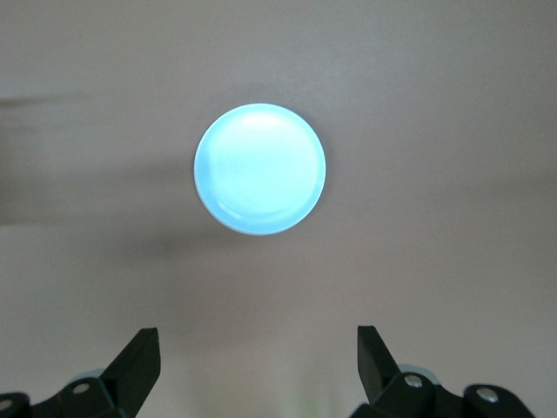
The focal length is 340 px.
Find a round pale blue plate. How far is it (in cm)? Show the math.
Position in the image: (259, 157)
Opposite edges: (194, 169), (325, 169)
Apparent span = 325 − 194 = 131 px
Actual span ≈ 18.7 cm
Depth = focal length × actual span ÷ apparent span = 340 × 18.7 ÷ 131 = 48.5 cm
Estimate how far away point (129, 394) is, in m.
0.12
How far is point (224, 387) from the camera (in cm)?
58.9
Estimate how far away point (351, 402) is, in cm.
61.5
